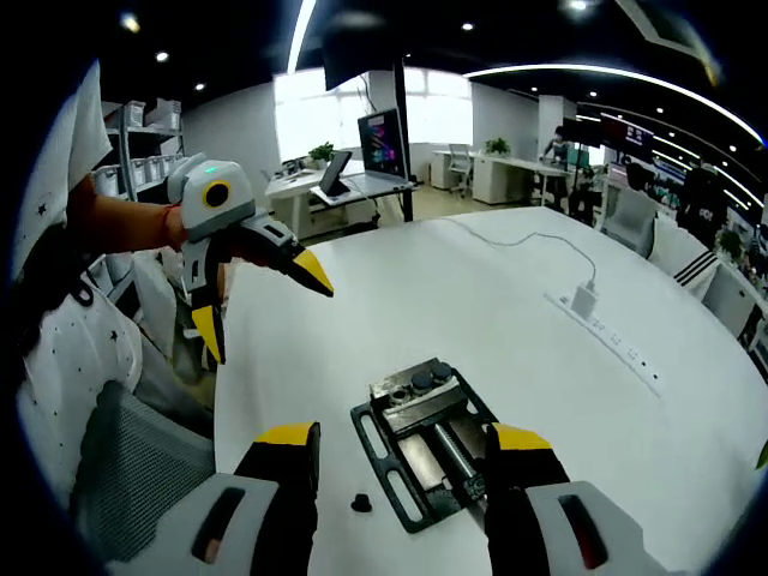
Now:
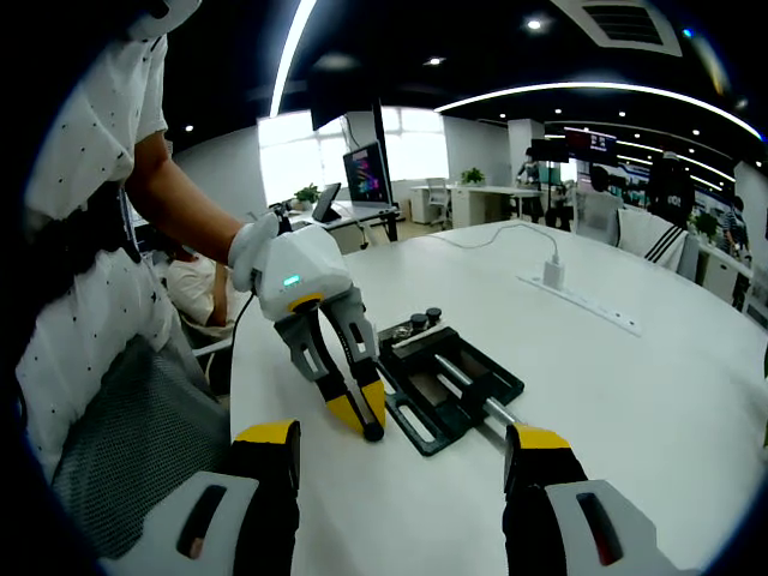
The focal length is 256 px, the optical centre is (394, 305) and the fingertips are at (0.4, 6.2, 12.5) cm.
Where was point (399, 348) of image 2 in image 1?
[394, 414]
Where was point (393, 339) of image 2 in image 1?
[388, 399]
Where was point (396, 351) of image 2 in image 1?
[390, 418]
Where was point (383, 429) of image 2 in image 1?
[370, 502]
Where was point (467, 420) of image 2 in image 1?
[455, 506]
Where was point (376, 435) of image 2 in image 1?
[363, 508]
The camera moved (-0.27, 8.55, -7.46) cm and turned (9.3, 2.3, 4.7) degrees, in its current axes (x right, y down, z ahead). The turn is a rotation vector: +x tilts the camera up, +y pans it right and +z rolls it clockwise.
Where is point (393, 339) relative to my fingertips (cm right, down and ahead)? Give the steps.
Same point in image 1: (388, 399)
Lens distortion: small
With the camera's turn undone = (388, 399) rotated by (-9.3, -2.3, -4.7) degrees = (387, 450)
Disparity in y = 450 - 339 = 111 px
Pixels from centre = 450 - 305 = 145 px
Depth = (focal length × move down - pixels from centre × move ahead) / disparity = (256 × 8.55 - 145 × (-7.46)) / 111 = (2188.8 - (-1081.7)) / 111 = 3270.5 / 111 = 29.5 cm
Right of the camera = (x - centre x) × depth / focal length = (393 - 394) × 29.5 / 256 = -0.1 cm
Down from the camera = (y - centre y) × depth / focal length = (339 - 305) × 29.5 / 256 = 3.9 cm
Offset = (right, down, depth) - fingertips = (-0.1, 3.9, 29.5) - (0.4, 6.2, 12.5) = (-0.5, -2.3, 17.0) cm
Between the fingers? no
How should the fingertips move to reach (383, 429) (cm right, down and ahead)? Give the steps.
Same point in image 1: (370, 502)
Lens distortion: too large to triangulate
Estimated depth ≈ 22.0 cm
Right of the camera ≈ -1.1 cm
Down from the camera ≈ 11.6 cm
Offset = (right, down, depth) - fingertips = (-1.1, 11.6, 22.0) - (0.4, 6.2, 12.5) = (-1.5, 5.4, 9.5) cm
Between the fingers? no
